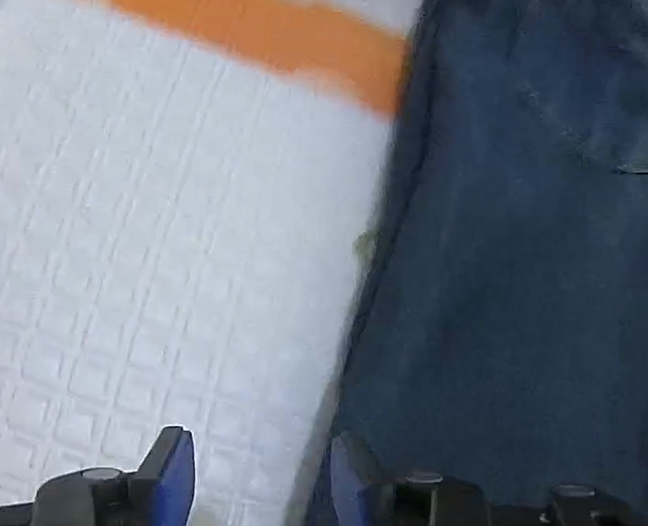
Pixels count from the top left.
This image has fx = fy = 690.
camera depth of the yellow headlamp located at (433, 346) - not visible
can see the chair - no
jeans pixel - (542, 198)
